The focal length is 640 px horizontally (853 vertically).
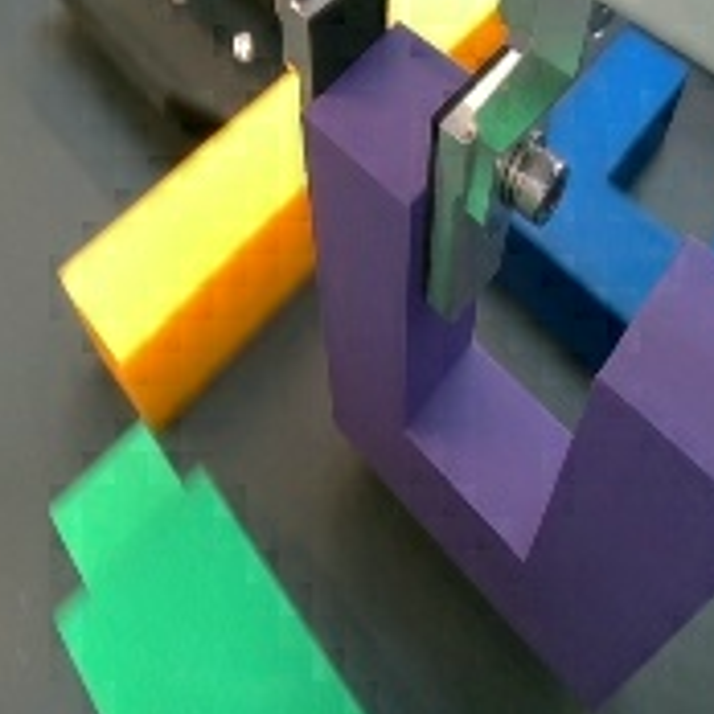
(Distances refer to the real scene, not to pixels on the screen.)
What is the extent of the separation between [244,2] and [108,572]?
0.27m

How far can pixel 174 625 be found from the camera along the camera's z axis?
10.2 cm

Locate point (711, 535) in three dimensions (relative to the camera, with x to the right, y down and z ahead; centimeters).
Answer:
(6.0, 2.3, 10.6)

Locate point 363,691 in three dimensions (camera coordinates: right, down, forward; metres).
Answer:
(0.002, 0.075, 0.192)

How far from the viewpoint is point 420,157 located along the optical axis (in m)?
0.13

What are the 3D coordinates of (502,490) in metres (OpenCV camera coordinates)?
(0.040, 0.027, 0.173)

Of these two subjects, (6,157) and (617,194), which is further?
(6,157)

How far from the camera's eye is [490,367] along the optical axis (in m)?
0.19

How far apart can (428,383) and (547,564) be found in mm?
49

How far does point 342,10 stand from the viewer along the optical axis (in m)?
0.13

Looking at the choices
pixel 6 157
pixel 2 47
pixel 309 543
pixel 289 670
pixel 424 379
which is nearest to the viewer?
pixel 289 670

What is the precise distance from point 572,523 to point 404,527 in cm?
8.2

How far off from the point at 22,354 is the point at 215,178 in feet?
0.30

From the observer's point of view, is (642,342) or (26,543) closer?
(642,342)

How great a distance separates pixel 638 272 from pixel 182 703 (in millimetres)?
180

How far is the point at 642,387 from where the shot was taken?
0.351 ft

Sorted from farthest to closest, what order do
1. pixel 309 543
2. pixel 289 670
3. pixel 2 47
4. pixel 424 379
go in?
pixel 2 47, pixel 309 543, pixel 424 379, pixel 289 670

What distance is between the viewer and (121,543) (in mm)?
166

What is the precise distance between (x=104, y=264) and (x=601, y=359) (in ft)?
0.57

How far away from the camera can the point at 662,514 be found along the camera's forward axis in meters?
0.11

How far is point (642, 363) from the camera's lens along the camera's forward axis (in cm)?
10.9

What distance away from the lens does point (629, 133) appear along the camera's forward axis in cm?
24.2

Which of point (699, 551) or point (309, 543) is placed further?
point (309, 543)
